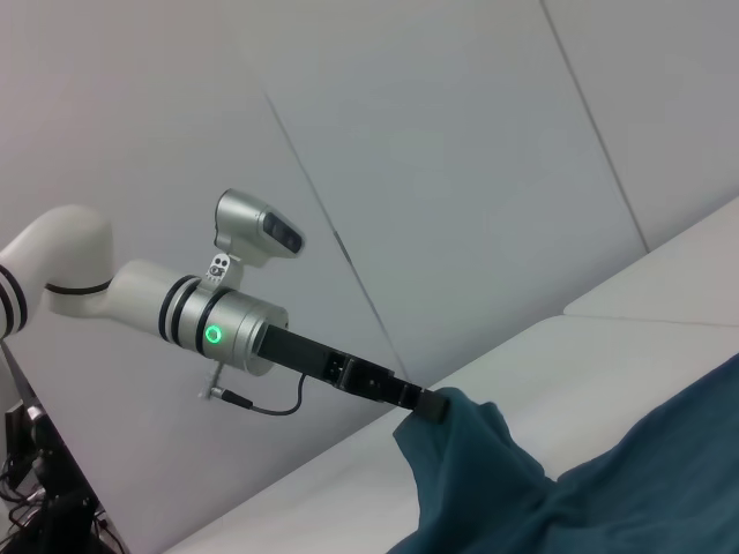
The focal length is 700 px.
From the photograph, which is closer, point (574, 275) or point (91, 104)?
point (91, 104)

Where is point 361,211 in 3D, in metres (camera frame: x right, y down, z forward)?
(-0.018, -0.091, 0.922)

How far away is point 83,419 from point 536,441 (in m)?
0.55

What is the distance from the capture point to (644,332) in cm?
72.7

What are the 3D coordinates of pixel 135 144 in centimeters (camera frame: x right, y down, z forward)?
(-28.6, -16.2, 83.9)

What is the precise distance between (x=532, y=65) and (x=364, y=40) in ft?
0.77

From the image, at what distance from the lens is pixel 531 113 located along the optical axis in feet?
3.15

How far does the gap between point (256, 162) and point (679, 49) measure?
2.011ft

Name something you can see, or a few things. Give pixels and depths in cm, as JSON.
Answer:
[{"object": "teal cloth", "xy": [473, 449], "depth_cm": 50.1}, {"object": "grey panelled wall", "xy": [462, 139], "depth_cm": 94.3}]

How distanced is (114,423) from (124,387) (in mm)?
45

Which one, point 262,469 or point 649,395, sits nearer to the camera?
point 649,395

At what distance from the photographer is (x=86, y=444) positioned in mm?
854

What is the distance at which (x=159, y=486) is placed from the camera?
0.88 meters

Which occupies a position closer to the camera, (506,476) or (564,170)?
(506,476)

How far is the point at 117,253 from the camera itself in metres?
0.84

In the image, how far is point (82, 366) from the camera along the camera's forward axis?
2.769 ft

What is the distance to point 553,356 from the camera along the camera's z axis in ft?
2.61

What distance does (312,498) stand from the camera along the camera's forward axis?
0.77 metres
